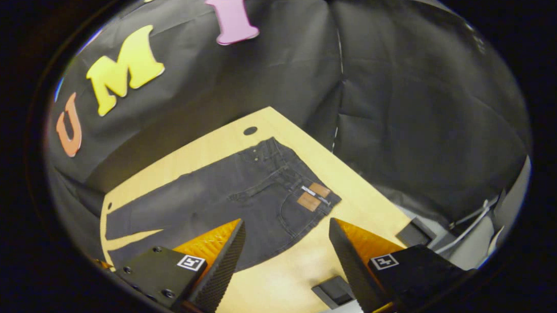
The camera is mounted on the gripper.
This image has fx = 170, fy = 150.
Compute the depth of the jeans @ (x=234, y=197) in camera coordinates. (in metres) 0.354 meters
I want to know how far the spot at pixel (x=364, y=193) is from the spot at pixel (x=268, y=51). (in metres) 0.645 meters
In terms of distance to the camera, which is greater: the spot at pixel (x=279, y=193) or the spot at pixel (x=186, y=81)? the spot at pixel (x=186, y=81)
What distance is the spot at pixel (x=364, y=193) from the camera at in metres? 0.299 meters
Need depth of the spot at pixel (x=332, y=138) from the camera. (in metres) 0.993 meters
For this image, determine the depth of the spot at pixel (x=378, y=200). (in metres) 0.275 meters
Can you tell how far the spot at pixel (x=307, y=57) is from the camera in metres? 0.574 meters
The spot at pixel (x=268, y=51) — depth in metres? 0.519 meters
